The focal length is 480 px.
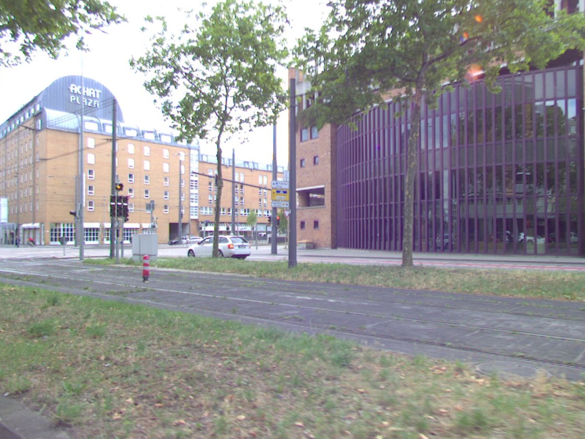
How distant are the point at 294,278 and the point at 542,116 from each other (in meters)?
22.5

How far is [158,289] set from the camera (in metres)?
13.5

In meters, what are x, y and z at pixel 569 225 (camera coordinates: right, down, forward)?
(17.05, 0.38, 28.88)

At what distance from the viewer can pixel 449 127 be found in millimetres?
33272

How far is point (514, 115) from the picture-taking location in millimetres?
30586

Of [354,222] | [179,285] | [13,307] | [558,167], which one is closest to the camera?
[13,307]

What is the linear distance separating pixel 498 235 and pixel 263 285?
73.8ft

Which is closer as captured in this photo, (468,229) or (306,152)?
(468,229)

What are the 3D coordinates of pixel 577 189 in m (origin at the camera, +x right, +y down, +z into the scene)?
(17.58, -1.78, 28.98)

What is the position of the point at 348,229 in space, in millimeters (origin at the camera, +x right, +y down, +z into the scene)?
(5156, 915, 43464)

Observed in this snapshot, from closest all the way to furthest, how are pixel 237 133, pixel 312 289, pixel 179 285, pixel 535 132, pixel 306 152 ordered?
1. pixel 312 289
2. pixel 179 285
3. pixel 237 133
4. pixel 535 132
5. pixel 306 152

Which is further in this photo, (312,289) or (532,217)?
(532,217)

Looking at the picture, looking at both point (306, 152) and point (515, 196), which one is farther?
point (306, 152)

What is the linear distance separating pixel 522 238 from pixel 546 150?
219 inches

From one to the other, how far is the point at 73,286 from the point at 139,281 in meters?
2.05

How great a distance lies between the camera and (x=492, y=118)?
34682 millimetres

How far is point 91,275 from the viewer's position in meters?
19.6

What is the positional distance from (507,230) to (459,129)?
7.52m

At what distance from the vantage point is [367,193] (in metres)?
39.5

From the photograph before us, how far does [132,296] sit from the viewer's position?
1194 centimetres

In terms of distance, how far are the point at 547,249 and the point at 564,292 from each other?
21381 mm

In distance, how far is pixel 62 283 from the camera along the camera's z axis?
1596cm

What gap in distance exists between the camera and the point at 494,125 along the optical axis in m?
31.2
